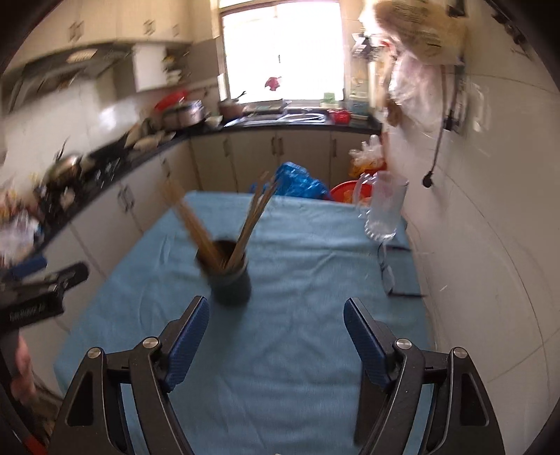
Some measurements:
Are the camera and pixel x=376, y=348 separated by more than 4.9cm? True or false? True.
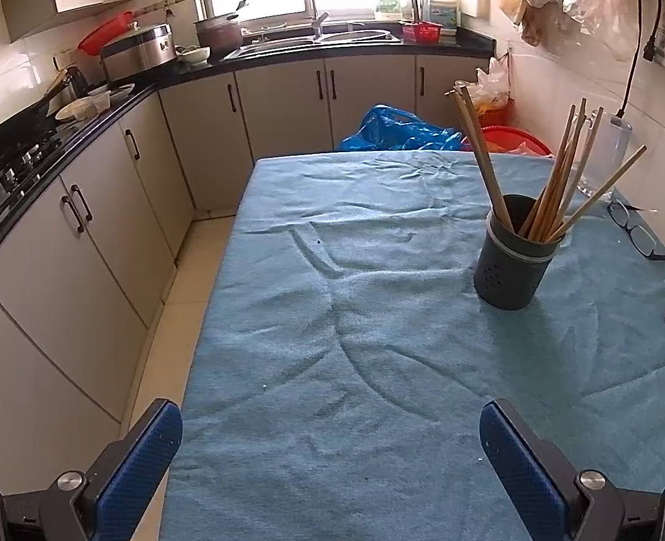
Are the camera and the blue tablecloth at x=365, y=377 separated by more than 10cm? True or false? True.
